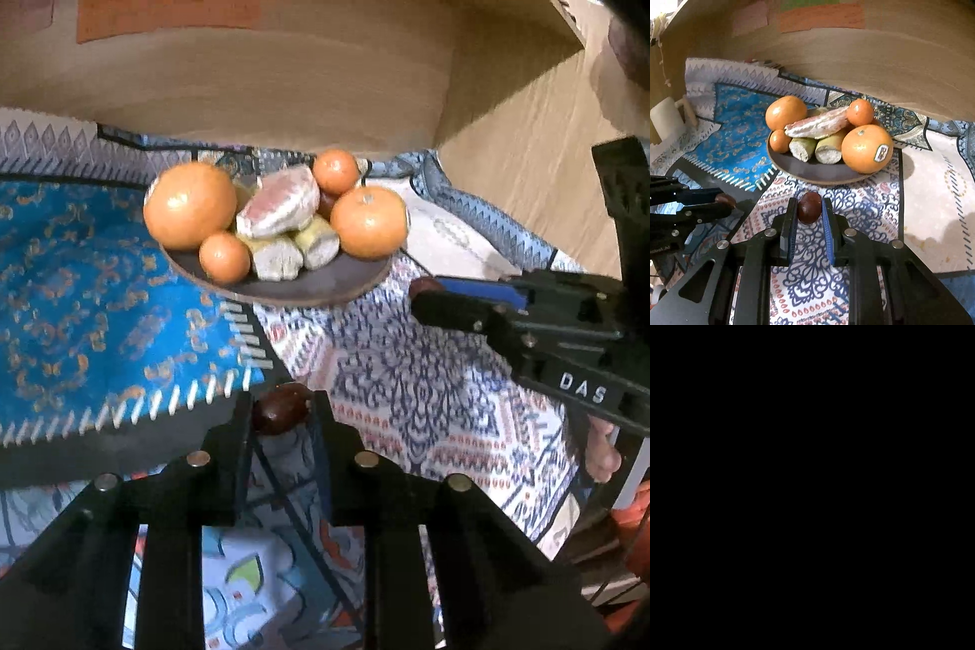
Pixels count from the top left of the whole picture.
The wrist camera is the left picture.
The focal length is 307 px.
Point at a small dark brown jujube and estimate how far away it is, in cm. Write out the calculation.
Location: (282, 412)
Edges: (269, 390), (294, 427)
Size in pixels = √((294 − 269)² + (427 − 390)²) = 45 px
Physical size ≈ 1.8 cm
Distance = focal length × physical size / size in pixels = 307 × 1.8 / 45 = 12.3 cm
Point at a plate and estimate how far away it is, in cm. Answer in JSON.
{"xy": [299, 293], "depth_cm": 20.2}
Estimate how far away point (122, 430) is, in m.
0.128
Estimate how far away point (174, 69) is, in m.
0.232
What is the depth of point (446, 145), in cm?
38.9
